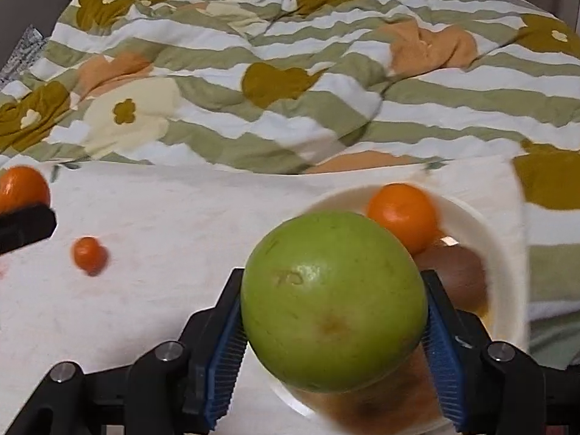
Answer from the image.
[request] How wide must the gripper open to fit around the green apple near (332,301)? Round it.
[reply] 5 centimeters
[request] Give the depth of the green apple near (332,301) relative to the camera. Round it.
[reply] 8 centimeters
